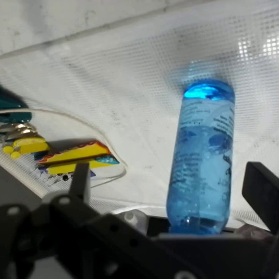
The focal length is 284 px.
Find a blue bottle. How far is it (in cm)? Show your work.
Location: (203, 154)
Edges: (173, 154), (231, 158)
Span in the image = sqrt((231 - 173)^2 + (158 - 154)^2) = 58 px
Real span ≈ 3.0 cm
Depth = focal length * real span / span in the image = 284 * 3.0 / 58 = 14.7 cm
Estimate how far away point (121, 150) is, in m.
0.28
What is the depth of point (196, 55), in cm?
15.3
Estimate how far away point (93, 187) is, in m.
0.40
